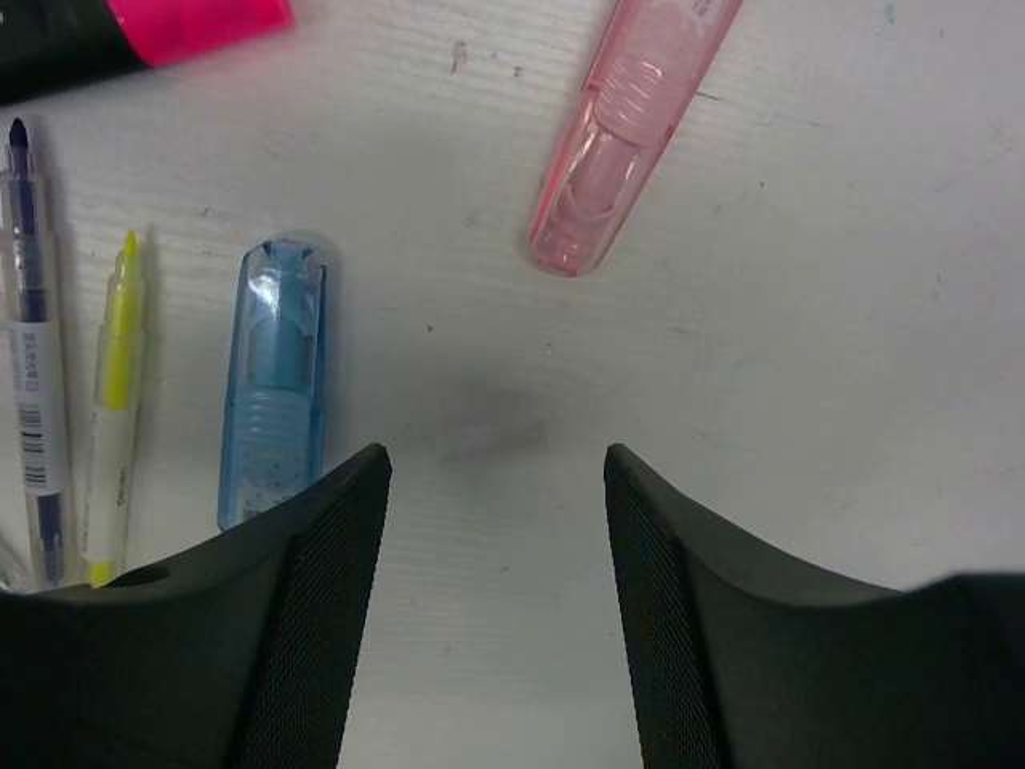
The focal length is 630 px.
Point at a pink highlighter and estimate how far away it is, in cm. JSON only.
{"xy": [660, 44], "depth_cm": 14.2}
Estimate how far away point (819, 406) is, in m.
0.20
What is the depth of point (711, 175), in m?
0.17
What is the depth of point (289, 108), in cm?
14.7
